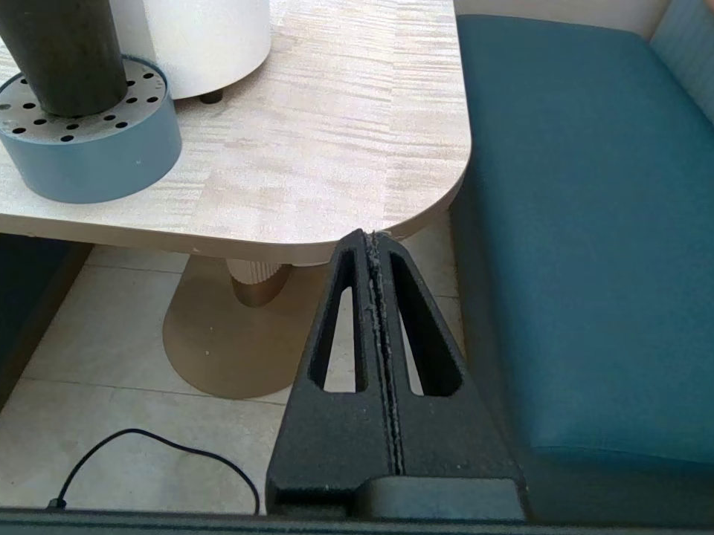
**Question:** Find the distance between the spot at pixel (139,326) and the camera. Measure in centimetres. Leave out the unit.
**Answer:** 112.7

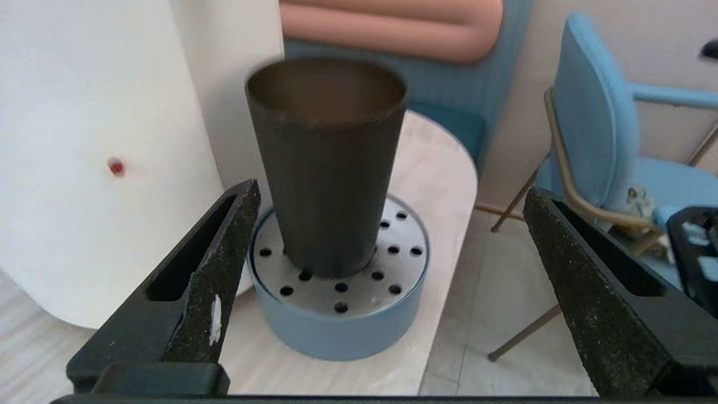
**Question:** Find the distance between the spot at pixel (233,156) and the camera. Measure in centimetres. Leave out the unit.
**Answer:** 20.7

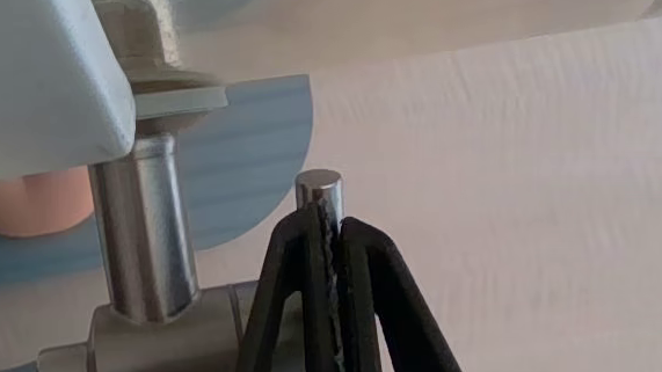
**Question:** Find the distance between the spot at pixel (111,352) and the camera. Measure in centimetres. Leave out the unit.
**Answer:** 12.6

